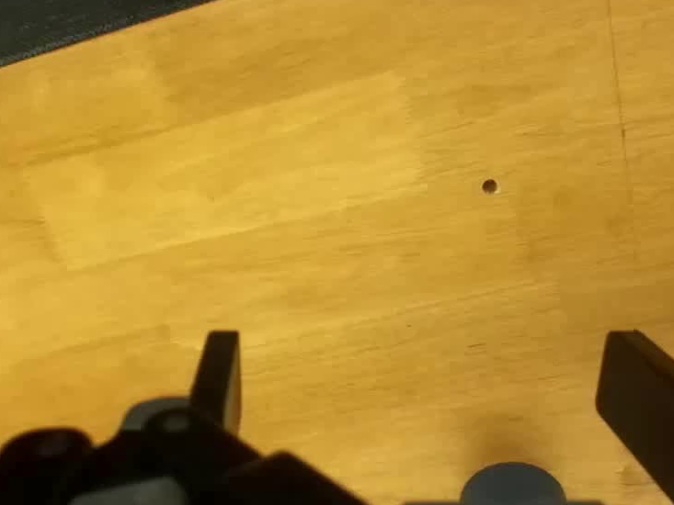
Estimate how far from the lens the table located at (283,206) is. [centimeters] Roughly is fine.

Roughly 46 centimeters from the viewpoint.

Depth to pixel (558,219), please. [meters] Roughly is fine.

Looks like 0.44 meters.

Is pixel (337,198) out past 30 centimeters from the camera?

yes

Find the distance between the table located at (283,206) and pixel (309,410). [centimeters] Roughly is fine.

Estimated: 16 centimeters.

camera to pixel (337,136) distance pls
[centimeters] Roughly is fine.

That's 44 centimeters.

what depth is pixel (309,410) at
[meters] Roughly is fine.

It's about 0.51 meters away.

